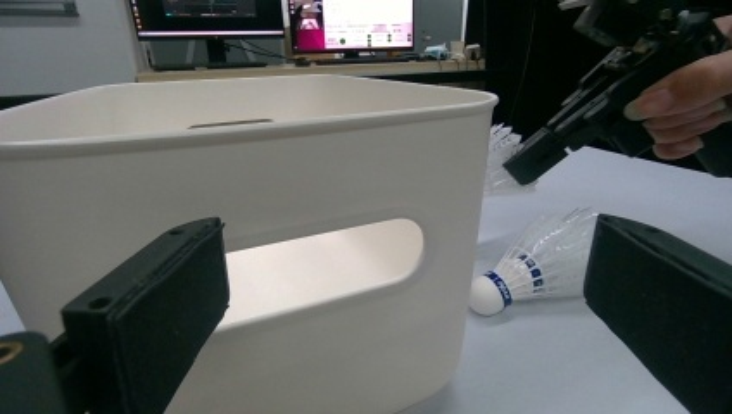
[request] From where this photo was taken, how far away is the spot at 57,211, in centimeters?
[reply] 9.2 cm
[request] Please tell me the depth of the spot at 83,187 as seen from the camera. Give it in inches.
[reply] 3.6 in
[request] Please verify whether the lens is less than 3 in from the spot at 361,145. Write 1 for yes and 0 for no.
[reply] 0
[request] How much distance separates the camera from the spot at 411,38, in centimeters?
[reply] 185.6 cm
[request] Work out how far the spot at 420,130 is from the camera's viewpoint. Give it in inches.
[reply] 4.8 in
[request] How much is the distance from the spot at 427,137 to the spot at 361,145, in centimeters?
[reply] 2.4 cm
